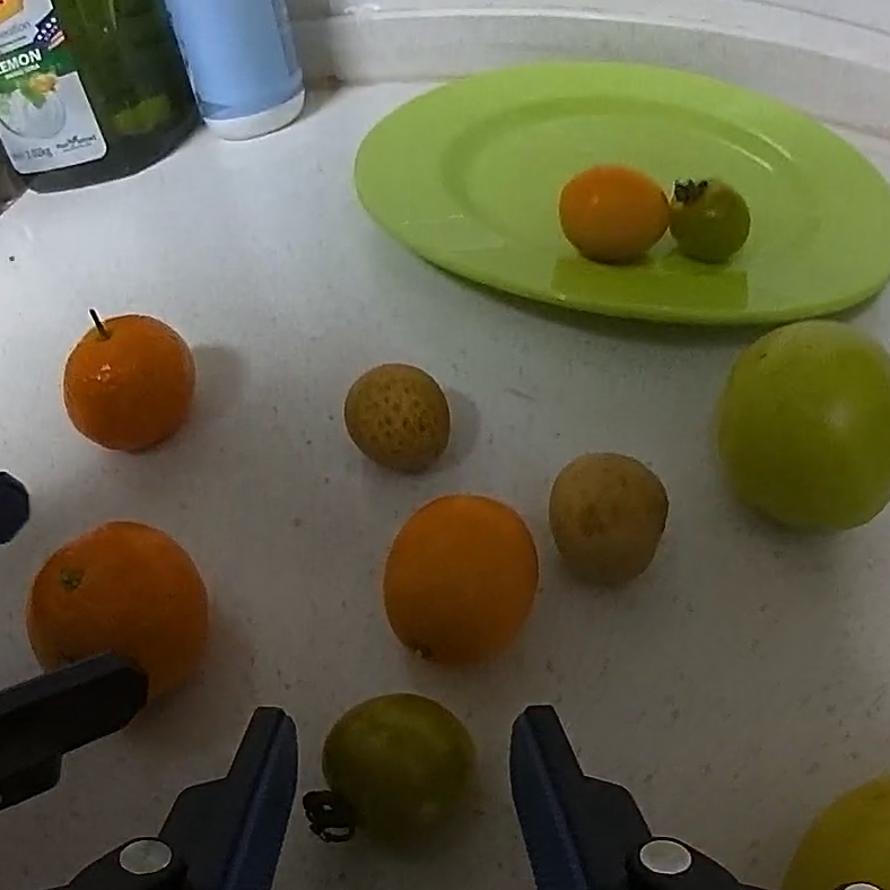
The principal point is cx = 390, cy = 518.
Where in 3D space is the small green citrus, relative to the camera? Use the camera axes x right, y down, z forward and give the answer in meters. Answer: (0.000, 0.039, 0.116)
